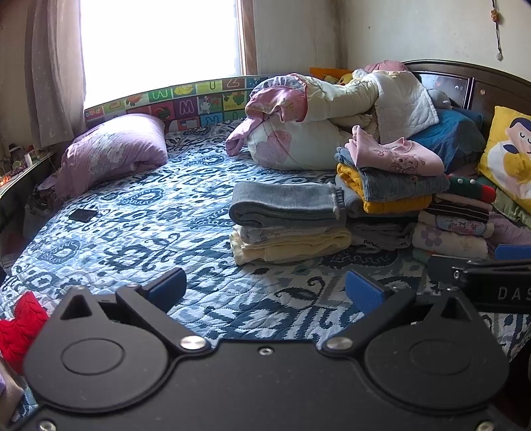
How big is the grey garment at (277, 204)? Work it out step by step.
Actual size ~ 24.5 cm
Opposite edges: (230, 204), (344, 206)
Apparent size = sqrt((344 - 230)**2 + (206 - 204)**2) = 114 px
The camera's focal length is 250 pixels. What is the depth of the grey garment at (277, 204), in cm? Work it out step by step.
Distance from the camera = focal length * actual size / apparent size = 250 * 24.5 / 114 = 53.7 cm
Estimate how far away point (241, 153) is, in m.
1.287
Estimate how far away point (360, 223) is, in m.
0.564
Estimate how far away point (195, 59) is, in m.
1.467
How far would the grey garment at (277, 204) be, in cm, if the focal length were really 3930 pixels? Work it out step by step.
Distance from the camera = focal length * actual size / apparent size = 3930 * 24.5 / 114 = 844.6 cm
